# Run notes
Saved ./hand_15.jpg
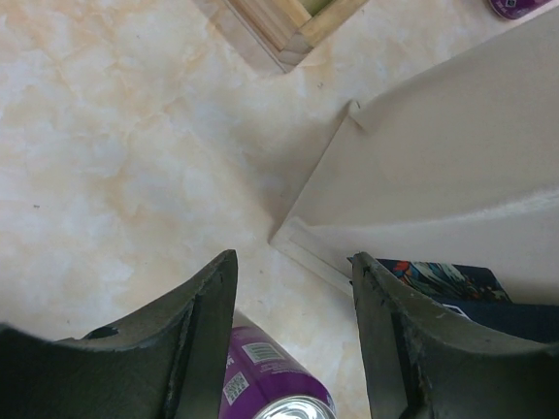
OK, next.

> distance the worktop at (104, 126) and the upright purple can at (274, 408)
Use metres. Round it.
approximately 0.21 metres
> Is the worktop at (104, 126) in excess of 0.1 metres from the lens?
yes
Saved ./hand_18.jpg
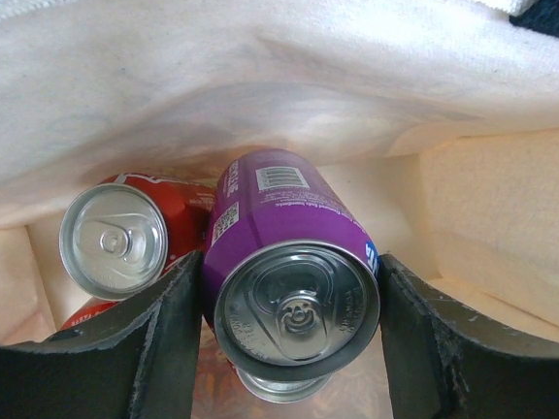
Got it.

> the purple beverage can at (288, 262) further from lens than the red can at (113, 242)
no
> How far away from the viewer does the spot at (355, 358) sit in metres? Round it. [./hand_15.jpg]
approximately 0.32 metres
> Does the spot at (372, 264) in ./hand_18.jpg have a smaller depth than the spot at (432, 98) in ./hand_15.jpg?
yes
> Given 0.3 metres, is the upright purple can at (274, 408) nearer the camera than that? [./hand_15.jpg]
yes
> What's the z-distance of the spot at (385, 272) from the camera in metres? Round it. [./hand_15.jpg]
approximately 0.12 metres
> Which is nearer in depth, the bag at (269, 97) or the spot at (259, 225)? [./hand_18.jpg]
the spot at (259, 225)
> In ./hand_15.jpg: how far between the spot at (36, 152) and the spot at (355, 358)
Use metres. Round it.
approximately 0.29 metres
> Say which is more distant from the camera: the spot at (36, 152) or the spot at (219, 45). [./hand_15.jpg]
the spot at (219, 45)
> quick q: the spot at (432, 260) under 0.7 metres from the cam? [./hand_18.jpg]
yes
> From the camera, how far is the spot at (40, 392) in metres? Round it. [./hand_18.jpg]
approximately 0.05 metres
